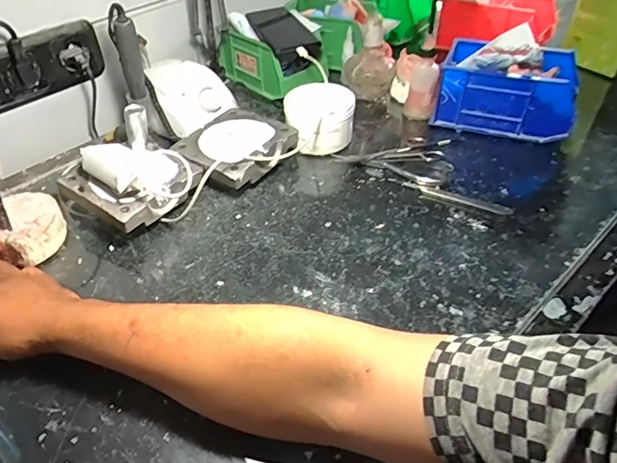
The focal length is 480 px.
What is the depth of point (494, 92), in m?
0.577
